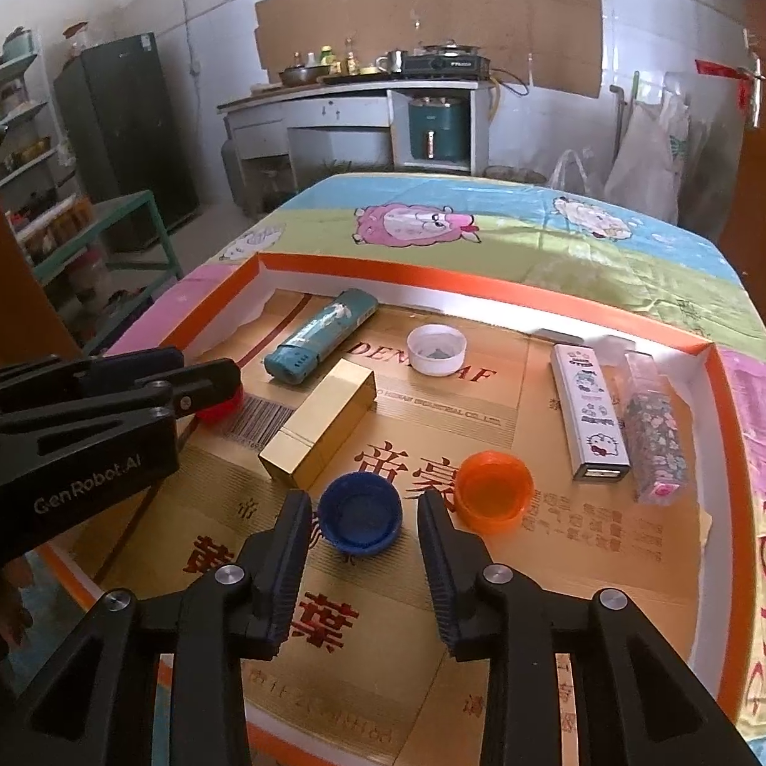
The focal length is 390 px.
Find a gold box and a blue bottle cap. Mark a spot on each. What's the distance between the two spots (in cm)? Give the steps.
Gold box: at (334, 408), depth ≈ 15.9 cm
Blue bottle cap: at (359, 507), depth ≈ 14.0 cm
Gap across the image ≈ 3.8 cm
Depth gap = 15.9 - 14.0 = 1.9 cm
Straight-line distance = √(gap across the image² + depth gap²) = √(3.8² + 1.9²) = 4.2 cm
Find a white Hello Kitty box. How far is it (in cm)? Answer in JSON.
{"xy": [598, 453], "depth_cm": 13.9}
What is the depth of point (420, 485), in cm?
15.2
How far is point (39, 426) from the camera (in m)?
0.081
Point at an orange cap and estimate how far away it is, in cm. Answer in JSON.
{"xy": [494, 487], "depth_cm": 13.9}
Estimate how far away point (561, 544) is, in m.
0.129
